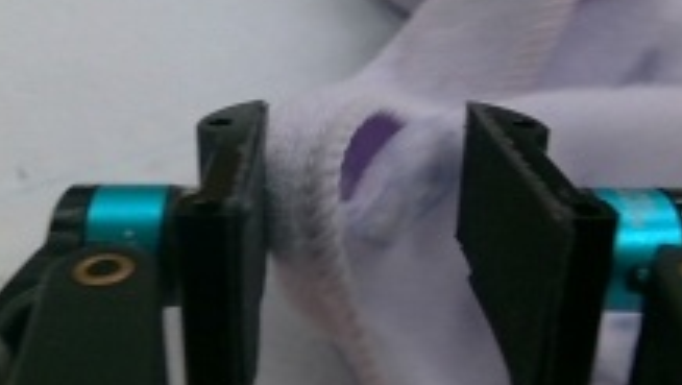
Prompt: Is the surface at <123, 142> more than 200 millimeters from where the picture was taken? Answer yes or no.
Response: No

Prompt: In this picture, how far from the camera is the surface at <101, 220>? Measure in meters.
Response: 0.077 meters

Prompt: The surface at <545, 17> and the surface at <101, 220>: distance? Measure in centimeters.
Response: 10.0 centimeters

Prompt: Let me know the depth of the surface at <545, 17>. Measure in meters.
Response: 0.138 meters

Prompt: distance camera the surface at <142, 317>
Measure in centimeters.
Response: 6.3 centimeters

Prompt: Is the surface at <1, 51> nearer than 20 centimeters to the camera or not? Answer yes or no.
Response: Yes

